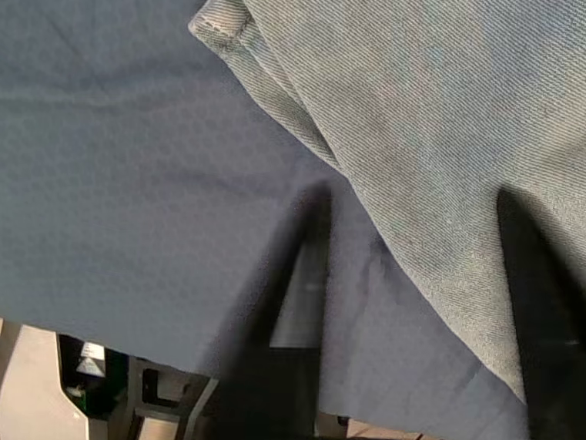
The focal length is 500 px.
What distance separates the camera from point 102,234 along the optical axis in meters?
0.290

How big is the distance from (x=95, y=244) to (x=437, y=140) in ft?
0.654

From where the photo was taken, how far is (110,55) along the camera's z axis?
236mm

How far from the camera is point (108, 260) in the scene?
299 mm

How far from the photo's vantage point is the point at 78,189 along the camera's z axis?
0.909 feet

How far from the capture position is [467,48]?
17.8 centimetres

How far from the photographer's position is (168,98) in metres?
0.238

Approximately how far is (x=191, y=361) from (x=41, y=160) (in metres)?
0.148

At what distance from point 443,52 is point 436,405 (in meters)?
0.210

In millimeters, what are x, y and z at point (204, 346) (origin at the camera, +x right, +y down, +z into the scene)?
(-53, 77, 319)

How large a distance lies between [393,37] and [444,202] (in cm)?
7.0

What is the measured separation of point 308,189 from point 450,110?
0.081 meters

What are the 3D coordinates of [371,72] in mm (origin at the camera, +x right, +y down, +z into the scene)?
(31, -58, 189)

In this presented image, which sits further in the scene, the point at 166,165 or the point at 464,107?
the point at 166,165

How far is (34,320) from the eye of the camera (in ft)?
1.120

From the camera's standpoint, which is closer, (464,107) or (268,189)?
(464,107)

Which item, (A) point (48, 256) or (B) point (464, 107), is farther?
(A) point (48, 256)

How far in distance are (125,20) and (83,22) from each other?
20mm

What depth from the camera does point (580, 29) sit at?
0.519ft

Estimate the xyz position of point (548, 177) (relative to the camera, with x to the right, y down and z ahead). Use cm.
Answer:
(10.6, -1.8, 19.2)

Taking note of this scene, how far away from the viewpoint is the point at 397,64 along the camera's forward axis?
0.187 meters
